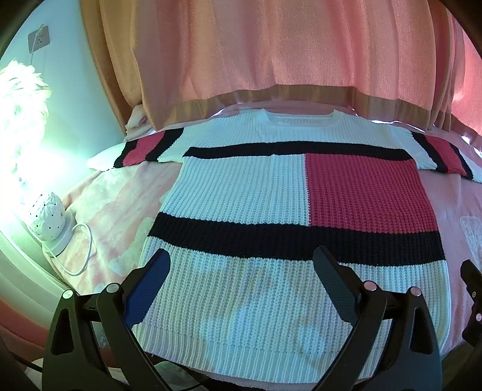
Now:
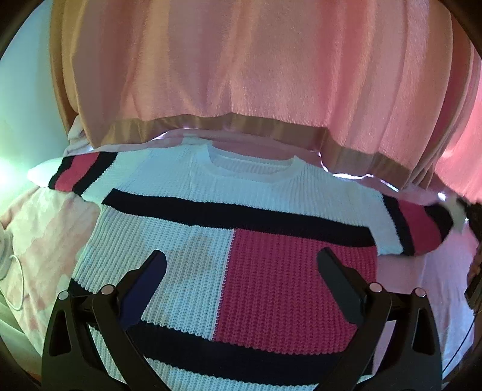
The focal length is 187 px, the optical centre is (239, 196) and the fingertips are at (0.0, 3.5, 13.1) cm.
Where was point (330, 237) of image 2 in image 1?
[376, 155]
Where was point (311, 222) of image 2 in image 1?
[360, 147]
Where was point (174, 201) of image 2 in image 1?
[250, 145]
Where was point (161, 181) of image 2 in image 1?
[233, 136]
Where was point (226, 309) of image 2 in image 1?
[314, 202]
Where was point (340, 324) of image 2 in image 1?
[405, 210]
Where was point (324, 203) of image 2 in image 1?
[366, 136]
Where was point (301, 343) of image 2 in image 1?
[380, 223]
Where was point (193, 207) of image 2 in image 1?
[267, 146]
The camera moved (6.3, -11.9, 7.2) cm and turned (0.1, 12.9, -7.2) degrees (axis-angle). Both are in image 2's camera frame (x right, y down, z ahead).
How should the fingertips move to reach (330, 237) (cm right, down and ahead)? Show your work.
In image 1: (376, 155)
Lens distortion: too large to triangulate
Depth by eye ≈ 27.7 cm
Right of the camera ≈ 15.0 cm
Down from the camera ≈ 6.8 cm
Offset = (right, down, depth) - fingertips = (15.0, 6.8, 27.7) - (0.0, 3.5, 13.1) = (15.0, 3.3, 14.6) cm
Between the fingers? no
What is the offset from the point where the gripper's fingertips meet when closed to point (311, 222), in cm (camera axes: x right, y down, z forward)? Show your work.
In image 1: (360, 147)
Lens distortion: too large to triangulate
Depth by eye ≈ 29.9 cm
Right of the camera ≈ 12.4 cm
Down from the camera ≈ 4.4 cm
Offset = (right, down, depth) - fingertips = (12.4, 4.4, 29.9) - (0.0, 3.5, 13.1) = (12.4, 0.9, 16.8) cm
Between the fingers? no
